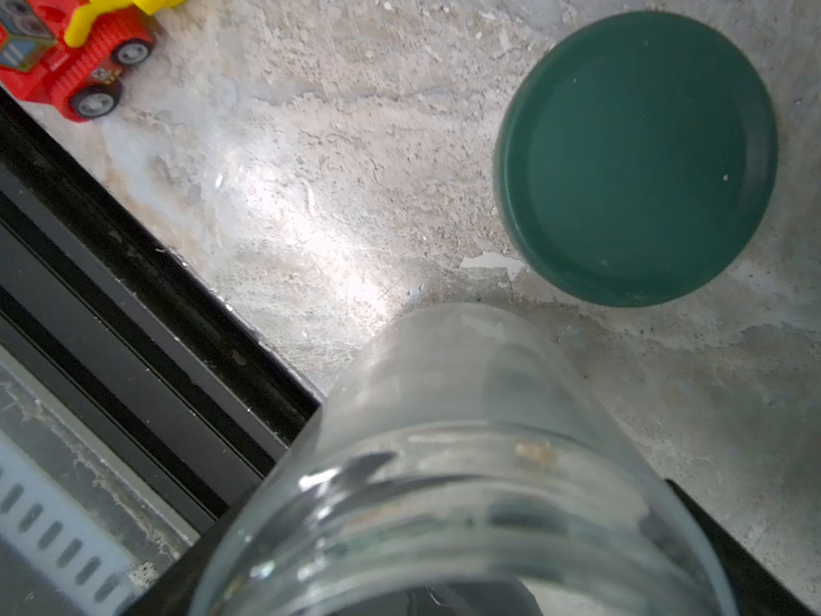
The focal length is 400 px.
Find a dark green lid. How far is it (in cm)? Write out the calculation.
Position in the image: (635, 152)
Edge pixels: (513, 97), (759, 220)
Apparent size = √((759 − 513)² + (220 − 97)²) = 275 px
Actual size ≈ 8.5 cm
Depth = focal length × actual size / apparent size = 400 × 8.5 / 275 = 12.4 cm
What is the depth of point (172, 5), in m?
0.139
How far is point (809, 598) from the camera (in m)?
0.160
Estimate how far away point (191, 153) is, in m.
0.151
